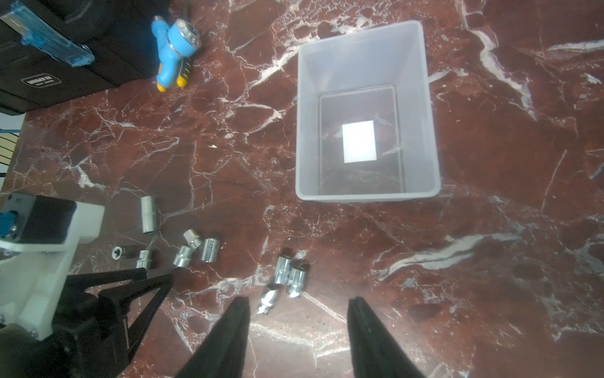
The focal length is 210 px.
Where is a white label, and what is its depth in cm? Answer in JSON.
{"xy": [357, 133], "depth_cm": 25.0}
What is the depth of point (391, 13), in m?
0.27
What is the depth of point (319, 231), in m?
0.24
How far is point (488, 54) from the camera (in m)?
0.23
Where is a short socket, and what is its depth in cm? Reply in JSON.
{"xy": [185, 252], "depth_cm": 26.5}
